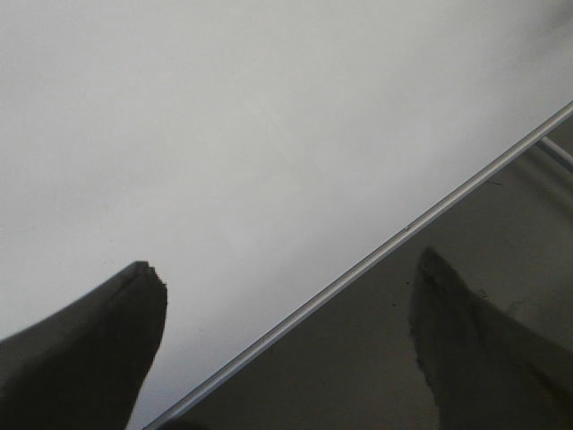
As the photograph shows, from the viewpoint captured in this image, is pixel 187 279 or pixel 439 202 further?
pixel 439 202

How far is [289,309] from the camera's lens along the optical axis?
0.473 meters

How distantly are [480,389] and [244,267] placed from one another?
0.355m

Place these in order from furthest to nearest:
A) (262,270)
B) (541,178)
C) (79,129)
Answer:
(541,178) → (262,270) → (79,129)

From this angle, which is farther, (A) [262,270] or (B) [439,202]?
(B) [439,202]

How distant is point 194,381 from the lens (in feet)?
1.490

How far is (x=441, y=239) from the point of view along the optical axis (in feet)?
3.859

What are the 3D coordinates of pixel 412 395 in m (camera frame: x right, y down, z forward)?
(0.289, 0.464, 1.024)

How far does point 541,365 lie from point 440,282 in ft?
0.093

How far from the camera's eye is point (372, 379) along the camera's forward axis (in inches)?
41.61

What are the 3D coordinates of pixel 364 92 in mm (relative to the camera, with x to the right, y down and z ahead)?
(72, -95, 410)

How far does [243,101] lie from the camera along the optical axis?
1.200ft

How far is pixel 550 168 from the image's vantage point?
1.221 m

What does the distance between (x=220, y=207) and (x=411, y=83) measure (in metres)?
0.219

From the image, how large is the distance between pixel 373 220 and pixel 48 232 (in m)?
0.309

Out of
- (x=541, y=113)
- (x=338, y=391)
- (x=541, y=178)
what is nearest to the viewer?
(x=541, y=113)

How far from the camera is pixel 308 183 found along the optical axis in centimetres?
42.2

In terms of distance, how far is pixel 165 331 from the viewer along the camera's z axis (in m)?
0.416

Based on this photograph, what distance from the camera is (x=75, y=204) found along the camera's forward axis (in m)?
0.339

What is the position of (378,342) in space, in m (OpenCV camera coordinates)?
(0.226, 0.366, 1.094)

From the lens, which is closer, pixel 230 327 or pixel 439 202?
pixel 230 327

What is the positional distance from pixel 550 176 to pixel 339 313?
688 millimetres

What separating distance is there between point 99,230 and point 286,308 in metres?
0.212
